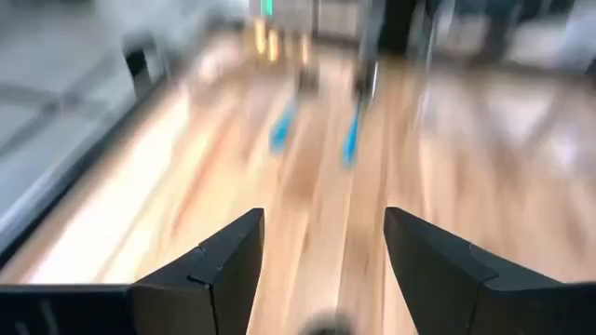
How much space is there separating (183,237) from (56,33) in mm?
2921

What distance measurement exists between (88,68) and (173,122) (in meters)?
2.105

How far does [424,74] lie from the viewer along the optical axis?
567 millimetres

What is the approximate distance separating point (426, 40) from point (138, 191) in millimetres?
544

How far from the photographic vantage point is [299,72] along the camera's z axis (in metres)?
0.552

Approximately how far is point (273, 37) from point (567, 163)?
0.530 metres

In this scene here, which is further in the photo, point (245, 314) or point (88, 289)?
point (245, 314)

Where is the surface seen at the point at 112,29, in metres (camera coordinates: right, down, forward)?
(-1.522, -1.141, 2.417)

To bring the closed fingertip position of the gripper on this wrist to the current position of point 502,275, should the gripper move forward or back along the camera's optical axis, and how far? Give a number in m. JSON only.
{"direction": "back", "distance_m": 0.050}

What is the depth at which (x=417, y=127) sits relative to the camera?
1.523 ft

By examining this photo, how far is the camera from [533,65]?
0.562 meters

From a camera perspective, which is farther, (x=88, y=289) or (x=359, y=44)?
(x=359, y=44)

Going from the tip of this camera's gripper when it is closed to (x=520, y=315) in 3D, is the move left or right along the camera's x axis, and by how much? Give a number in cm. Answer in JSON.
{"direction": "right", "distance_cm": 2.7}

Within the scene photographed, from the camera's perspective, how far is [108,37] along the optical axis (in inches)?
91.37

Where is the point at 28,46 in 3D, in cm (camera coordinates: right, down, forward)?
(-198.4, -89.8, 218.1)

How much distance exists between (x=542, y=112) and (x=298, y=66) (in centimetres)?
42.9

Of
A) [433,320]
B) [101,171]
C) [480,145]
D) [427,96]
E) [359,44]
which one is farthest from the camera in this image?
[359,44]

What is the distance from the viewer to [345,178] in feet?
1.281

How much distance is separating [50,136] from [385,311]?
75.84 inches

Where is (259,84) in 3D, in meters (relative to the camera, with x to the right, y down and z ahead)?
(-0.070, -0.148, 0.519)

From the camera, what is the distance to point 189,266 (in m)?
0.064

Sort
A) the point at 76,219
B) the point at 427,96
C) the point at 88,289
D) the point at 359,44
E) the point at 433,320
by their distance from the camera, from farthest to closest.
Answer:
the point at 359,44 > the point at 427,96 > the point at 76,219 > the point at 433,320 > the point at 88,289

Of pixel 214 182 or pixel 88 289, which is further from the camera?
pixel 214 182

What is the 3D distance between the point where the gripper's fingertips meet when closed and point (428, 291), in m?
0.042

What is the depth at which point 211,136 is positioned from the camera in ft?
1.405

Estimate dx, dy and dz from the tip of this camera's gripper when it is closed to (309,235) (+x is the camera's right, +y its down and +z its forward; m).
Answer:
(0.001, 0.054, 0.223)

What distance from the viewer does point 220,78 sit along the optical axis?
514mm
